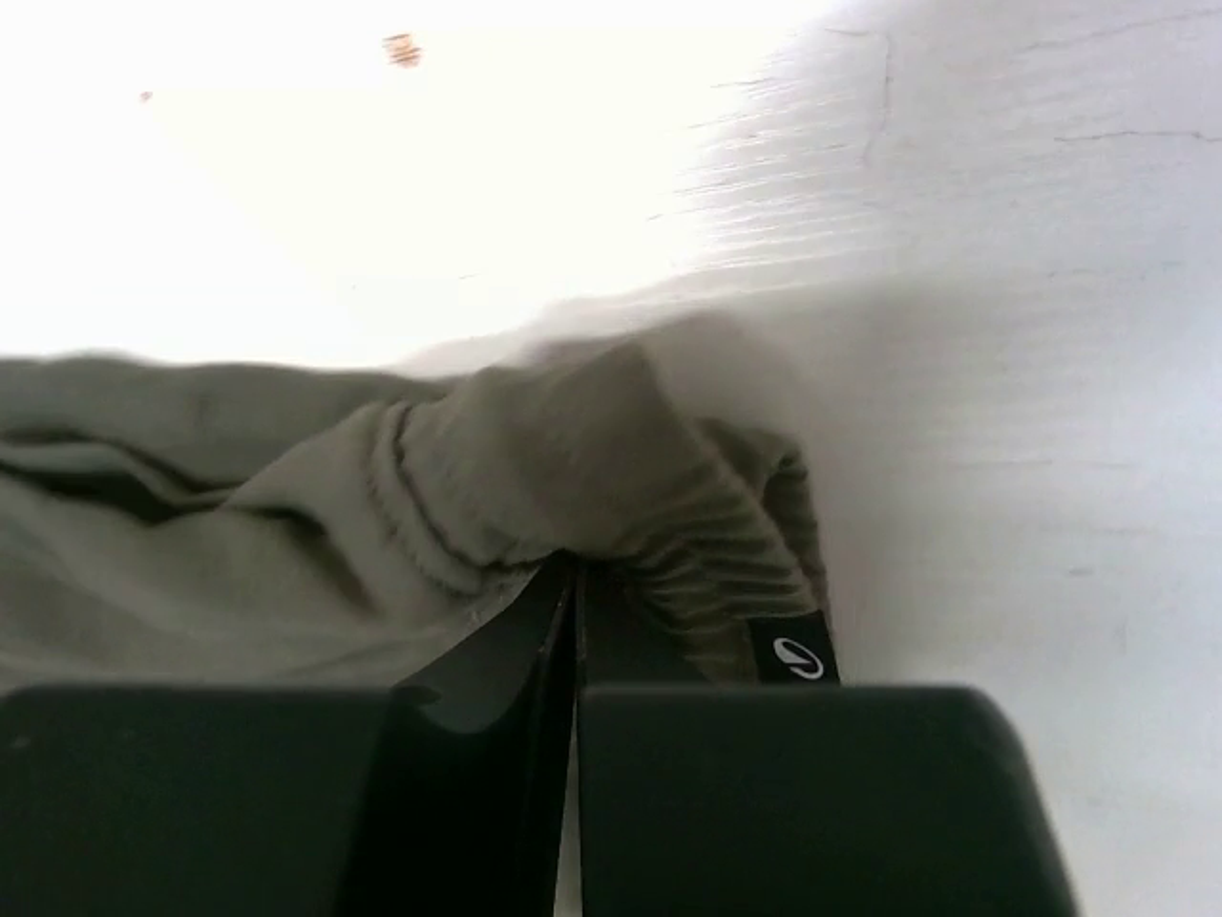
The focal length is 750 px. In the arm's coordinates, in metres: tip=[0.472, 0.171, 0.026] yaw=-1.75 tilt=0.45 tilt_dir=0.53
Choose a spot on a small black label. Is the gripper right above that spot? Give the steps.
Small black label: at (795, 650)
Spot straight below the gripper: (598, 521)
Offset right in the image ≈ 0.044 m
Offset up in the image ≈ -0.006 m
Image right, in the arm's axes = (cos(yaw), sin(yaw)) = (cos(-1.75), sin(-1.75)) = (-0.178, -0.984)
Image up, in the arm's axes = (-sin(yaw), cos(yaw)) = (0.984, -0.178)
Move = offset right * image right + offset up * image up = 0.044 * (-0.178, -0.984) + (-0.006) * (0.984, -0.178) = (-0.014, -0.042) m
Target = tip + move = (0.472, 0.171) + (-0.014, -0.042) = (0.458, 0.129) m
Distance to move = sqrt((-0.014)^2 + (-0.042)^2) = 0.044 m
Lined up (within 0.02 m)? 0.044 >= 0.02, so no
